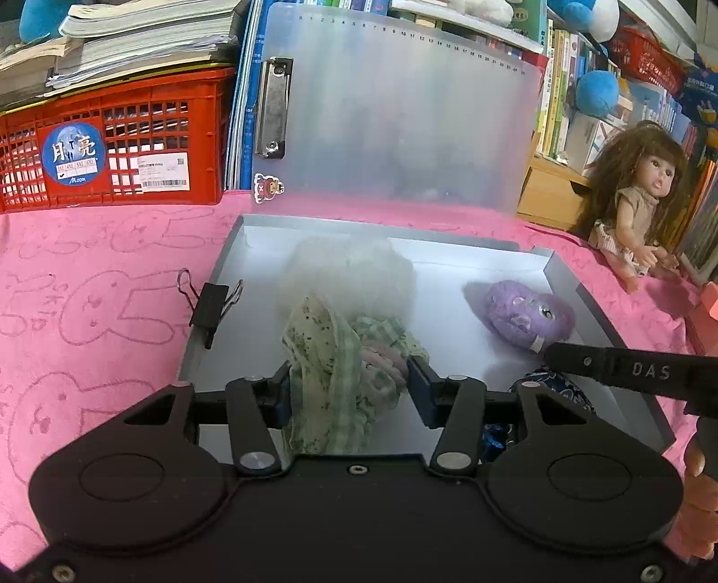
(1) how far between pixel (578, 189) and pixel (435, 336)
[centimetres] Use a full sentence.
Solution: The distance from pixel (578, 189) to pixel (435, 336) is 38.2 centimetres.
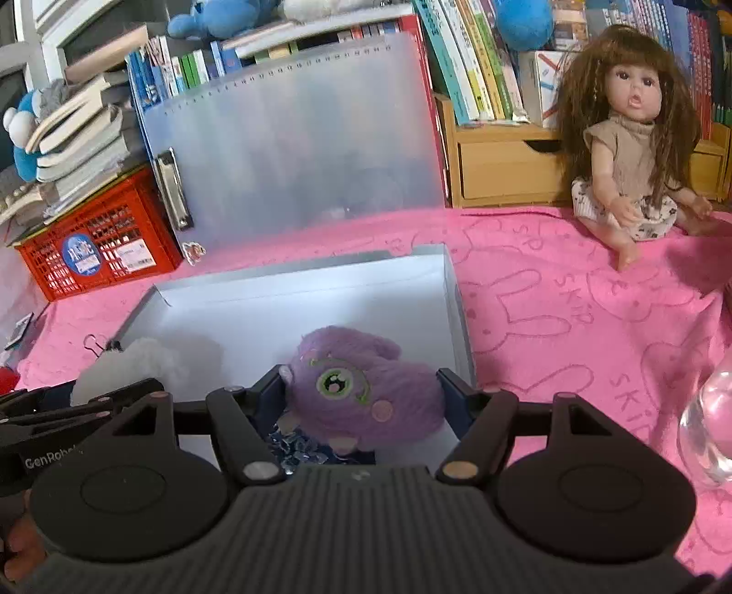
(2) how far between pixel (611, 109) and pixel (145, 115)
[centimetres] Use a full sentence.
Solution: The distance from pixel (611, 109) to pixel (145, 115) is 51.7 centimetres.
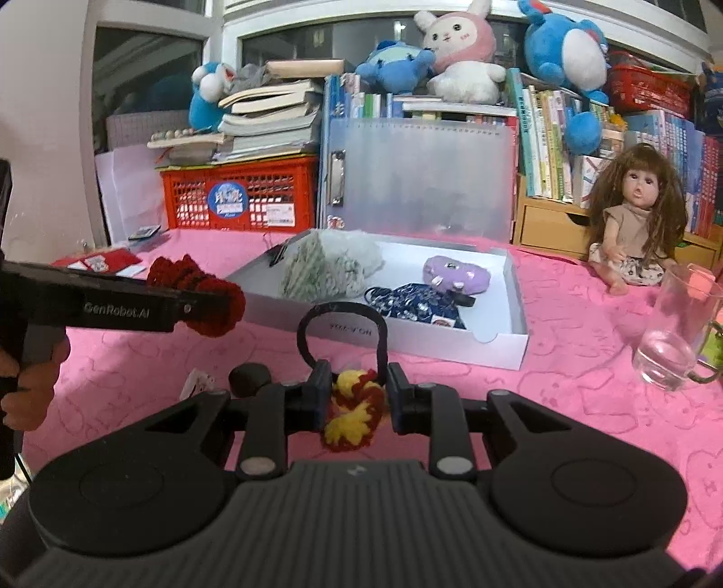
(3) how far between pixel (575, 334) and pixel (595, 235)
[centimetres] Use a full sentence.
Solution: The distance from pixel (575, 334) to pixel (595, 235) is 27.6 centimetres.
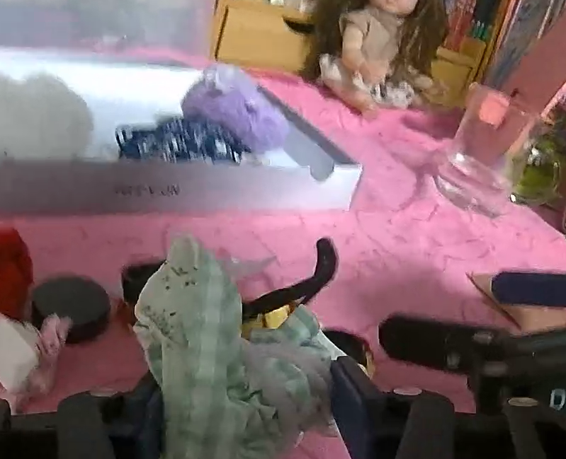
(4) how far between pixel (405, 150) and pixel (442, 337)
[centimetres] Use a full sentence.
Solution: The distance from pixel (405, 150) to pixel (442, 337) is 39.5 centimetres.
